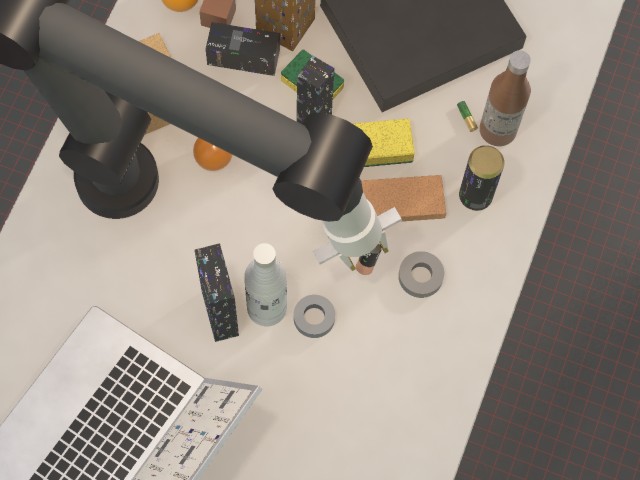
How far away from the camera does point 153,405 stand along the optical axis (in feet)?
6.818

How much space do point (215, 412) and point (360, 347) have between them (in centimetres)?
26.8

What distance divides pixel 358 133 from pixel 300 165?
8.8 cm

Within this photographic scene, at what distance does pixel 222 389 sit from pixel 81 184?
0.405m

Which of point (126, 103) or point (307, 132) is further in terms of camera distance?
point (126, 103)

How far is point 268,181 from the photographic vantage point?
7.292ft

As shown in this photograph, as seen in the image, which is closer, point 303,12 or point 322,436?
point 322,436

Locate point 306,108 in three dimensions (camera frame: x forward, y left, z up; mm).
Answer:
(2170, 20, 199)

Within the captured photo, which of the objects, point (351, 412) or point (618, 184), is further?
point (618, 184)

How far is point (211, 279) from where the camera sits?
1.972 m

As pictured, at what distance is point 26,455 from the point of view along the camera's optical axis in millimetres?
2049

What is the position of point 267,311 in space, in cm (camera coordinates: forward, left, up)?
(207.1, 7.6, -10.4)

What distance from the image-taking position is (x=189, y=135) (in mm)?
2248

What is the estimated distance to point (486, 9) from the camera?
7.519 ft

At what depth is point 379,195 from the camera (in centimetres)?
219.5

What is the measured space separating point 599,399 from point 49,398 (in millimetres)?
1215

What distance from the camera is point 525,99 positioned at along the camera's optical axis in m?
2.122
